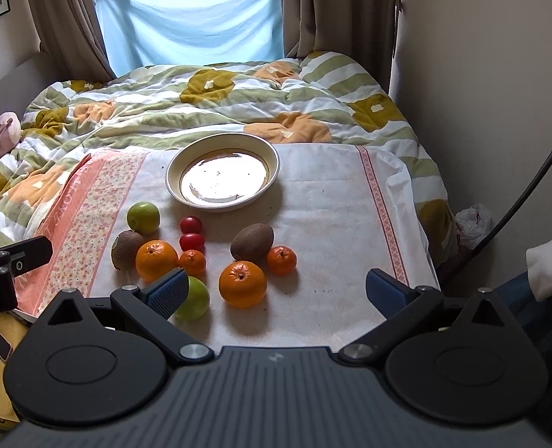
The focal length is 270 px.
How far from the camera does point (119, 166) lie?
532mm

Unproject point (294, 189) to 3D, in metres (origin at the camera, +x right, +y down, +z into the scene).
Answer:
(0.032, -0.058, 0.472)

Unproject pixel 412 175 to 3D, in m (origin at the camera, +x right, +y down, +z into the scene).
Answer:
(0.382, -0.130, 0.701)

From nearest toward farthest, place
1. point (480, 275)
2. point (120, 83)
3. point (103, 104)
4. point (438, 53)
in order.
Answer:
point (480, 275) → point (438, 53) → point (103, 104) → point (120, 83)

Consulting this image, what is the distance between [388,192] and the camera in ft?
1.509

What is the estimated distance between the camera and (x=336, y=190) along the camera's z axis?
46.7 cm

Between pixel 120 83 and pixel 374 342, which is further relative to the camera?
pixel 120 83

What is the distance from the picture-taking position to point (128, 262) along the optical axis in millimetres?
357

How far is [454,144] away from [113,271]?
3.710 feet

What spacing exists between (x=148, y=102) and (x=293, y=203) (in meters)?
0.962

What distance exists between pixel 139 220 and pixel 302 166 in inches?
11.89

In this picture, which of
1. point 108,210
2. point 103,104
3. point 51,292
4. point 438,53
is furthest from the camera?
point 103,104

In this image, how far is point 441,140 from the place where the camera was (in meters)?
0.970

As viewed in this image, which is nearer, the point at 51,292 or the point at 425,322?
the point at 425,322

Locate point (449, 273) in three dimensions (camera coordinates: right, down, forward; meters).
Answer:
(0.548, 0.167, 0.750)

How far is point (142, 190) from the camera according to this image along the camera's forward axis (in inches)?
18.99

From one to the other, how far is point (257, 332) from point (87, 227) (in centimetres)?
36.1

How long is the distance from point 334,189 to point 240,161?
0.181m

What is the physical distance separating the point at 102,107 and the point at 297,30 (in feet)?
3.390

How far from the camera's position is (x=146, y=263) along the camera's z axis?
13.15 inches

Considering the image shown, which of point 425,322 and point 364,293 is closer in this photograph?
point 425,322

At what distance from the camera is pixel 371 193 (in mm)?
461

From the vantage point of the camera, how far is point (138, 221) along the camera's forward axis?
38.6 centimetres
